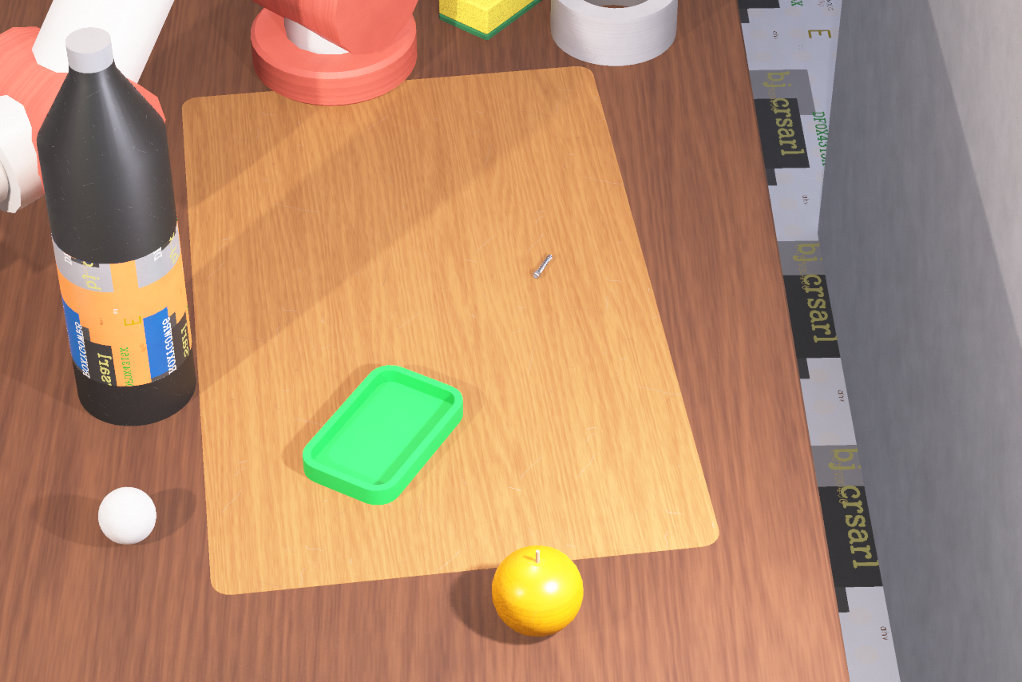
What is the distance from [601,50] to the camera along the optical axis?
2.11 m

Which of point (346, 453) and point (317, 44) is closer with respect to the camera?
point (346, 453)

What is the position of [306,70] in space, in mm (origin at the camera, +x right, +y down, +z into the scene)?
(-172, -227, 2058)

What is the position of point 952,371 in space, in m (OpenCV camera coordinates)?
(0.428, 0.030, 2.370)

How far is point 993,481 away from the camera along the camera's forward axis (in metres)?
2.19

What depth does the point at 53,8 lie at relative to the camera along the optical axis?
6.042ft

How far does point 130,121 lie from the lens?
1.64 meters

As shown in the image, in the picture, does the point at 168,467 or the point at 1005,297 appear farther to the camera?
the point at 1005,297

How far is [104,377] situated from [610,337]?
1.256 feet

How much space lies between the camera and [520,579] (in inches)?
63.17

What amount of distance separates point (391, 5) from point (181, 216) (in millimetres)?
260

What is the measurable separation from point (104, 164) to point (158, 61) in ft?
1.68

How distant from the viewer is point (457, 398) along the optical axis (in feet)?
5.87

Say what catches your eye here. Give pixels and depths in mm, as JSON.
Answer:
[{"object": "tray", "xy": [382, 434], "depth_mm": 1777}, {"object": "bolt", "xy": [541, 267], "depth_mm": 1913}]

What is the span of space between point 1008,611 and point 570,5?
65.3cm

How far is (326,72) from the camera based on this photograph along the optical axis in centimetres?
205.7

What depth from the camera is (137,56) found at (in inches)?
72.70

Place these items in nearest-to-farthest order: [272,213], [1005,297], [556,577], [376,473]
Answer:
[556,577]
[376,473]
[272,213]
[1005,297]
